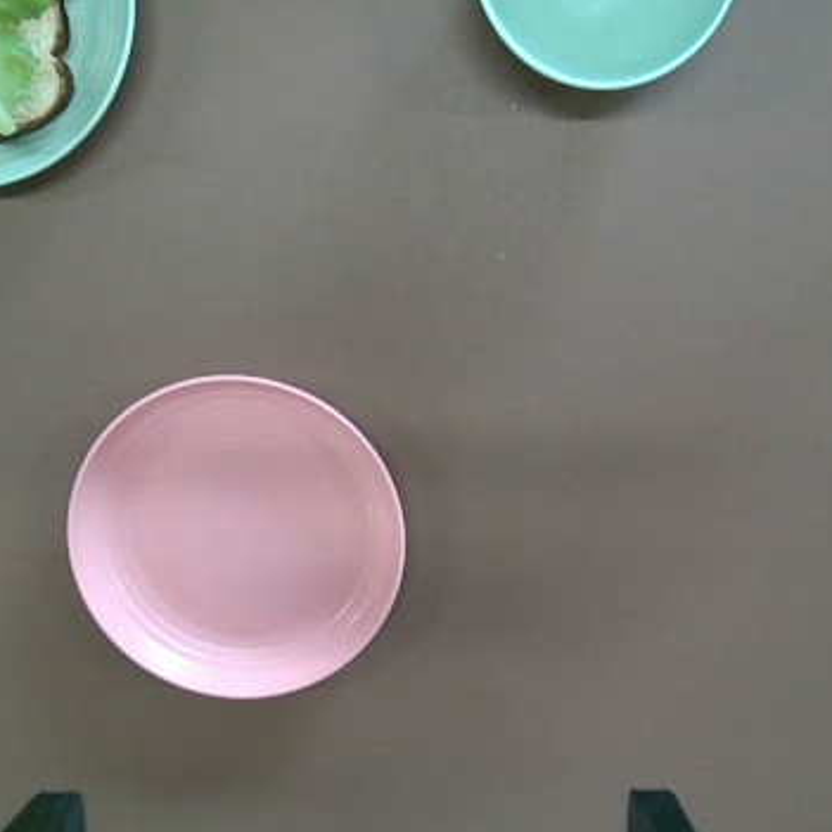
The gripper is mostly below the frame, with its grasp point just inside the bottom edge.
L/R offset to the pink plate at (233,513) from the tips? -> 102 millimeters left.
How far ahead of the fingertips is the pink plate, measured along the gripper's pointing direction? -> 396 millimeters.
